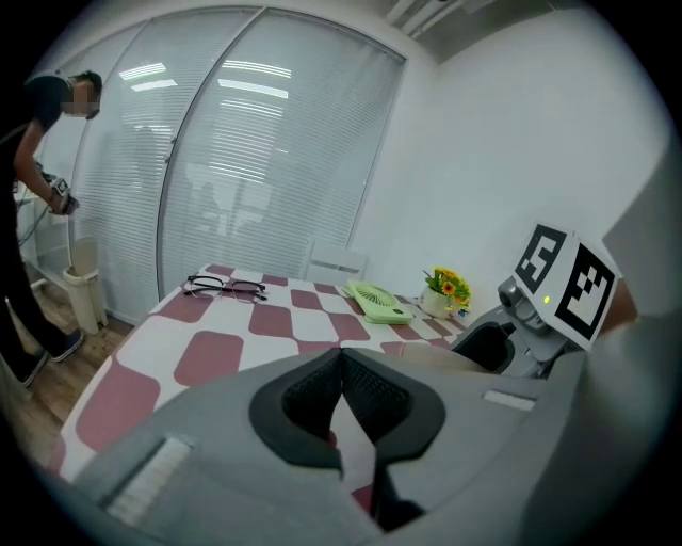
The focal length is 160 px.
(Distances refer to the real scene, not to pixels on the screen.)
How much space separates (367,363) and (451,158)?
36.81 inches

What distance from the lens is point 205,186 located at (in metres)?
0.59

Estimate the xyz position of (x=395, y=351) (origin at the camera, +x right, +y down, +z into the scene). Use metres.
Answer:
(0.093, 0.134, 0.245)

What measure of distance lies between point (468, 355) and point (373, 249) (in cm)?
82.4

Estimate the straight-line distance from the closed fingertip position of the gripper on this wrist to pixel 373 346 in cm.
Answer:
15.9

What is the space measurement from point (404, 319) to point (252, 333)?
298 millimetres

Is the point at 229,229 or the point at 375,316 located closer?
the point at 375,316

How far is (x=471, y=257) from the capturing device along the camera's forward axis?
0.49m

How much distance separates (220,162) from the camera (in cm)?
57.8

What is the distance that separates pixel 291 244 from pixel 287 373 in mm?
809

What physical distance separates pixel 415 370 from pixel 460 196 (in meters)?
0.76

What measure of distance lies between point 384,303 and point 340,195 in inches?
26.47

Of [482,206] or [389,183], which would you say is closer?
[482,206]

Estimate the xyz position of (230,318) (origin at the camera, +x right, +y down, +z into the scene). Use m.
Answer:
(-0.158, 0.068, 0.200)

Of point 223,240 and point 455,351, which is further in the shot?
point 223,240

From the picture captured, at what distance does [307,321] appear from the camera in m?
0.26

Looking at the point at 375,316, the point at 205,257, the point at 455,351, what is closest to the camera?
the point at 455,351

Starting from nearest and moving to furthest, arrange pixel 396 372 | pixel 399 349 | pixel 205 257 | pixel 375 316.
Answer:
pixel 396 372
pixel 399 349
pixel 375 316
pixel 205 257

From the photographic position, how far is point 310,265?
81.8cm

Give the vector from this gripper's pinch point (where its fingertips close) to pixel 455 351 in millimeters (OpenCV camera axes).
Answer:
(136, 47, 54)

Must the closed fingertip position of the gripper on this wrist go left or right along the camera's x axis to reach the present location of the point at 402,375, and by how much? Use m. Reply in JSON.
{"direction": "right", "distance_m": 0.020}

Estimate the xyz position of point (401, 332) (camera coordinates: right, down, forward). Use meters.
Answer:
(0.128, 0.128, 0.315)

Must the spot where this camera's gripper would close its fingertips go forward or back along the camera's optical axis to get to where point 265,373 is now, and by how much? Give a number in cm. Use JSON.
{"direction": "back", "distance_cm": 4.6}

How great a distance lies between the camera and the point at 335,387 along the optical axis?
86mm

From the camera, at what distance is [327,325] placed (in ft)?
0.87

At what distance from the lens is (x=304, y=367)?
0.07 m

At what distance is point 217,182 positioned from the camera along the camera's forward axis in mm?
608
